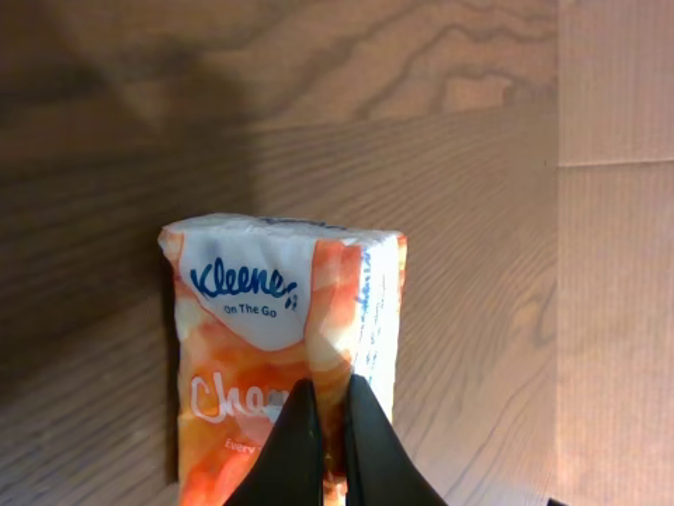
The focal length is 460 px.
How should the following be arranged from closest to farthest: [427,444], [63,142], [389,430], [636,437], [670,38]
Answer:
[389,430] → [63,142] → [427,444] → [670,38] → [636,437]

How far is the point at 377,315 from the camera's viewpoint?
94 mm

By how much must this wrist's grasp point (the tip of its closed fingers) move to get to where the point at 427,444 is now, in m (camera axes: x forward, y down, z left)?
(0.155, 0.070, -0.052)

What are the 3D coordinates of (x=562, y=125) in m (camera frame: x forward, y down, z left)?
(0.453, -0.125, -0.222)

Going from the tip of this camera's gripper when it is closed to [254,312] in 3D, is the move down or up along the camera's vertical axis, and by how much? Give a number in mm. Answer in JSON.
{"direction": "up", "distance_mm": 22}

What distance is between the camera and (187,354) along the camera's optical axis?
0.104 metres

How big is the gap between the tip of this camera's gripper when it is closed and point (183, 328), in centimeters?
3.7

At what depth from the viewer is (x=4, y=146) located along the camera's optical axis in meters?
0.084

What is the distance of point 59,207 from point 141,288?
2.6cm

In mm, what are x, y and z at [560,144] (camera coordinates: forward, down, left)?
(458, -109, -223)

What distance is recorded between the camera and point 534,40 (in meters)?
0.369

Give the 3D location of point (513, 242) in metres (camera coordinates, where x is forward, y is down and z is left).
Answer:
(0.354, -0.008, -0.135)

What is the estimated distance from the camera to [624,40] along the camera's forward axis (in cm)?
40.6

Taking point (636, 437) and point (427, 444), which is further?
point (636, 437)

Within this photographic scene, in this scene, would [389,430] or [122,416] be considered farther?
[122,416]

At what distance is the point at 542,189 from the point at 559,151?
0.225 ft

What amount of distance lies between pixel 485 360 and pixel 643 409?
286 millimetres

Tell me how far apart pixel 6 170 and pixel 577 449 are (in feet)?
2.023

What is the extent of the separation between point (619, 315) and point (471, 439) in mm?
264

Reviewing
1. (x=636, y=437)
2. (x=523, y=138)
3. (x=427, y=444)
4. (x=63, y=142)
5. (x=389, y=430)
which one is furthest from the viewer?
(x=636, y=437)

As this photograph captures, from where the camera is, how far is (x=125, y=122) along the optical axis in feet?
0.337

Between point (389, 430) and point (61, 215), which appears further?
point (61, 215)

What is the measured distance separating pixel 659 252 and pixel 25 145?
0.504m

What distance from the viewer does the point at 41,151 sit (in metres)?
0.089

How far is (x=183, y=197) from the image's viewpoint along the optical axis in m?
0.116

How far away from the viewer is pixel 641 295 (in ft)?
1.490

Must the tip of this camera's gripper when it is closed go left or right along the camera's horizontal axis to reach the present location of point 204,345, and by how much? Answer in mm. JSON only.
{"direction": "left", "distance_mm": 26}
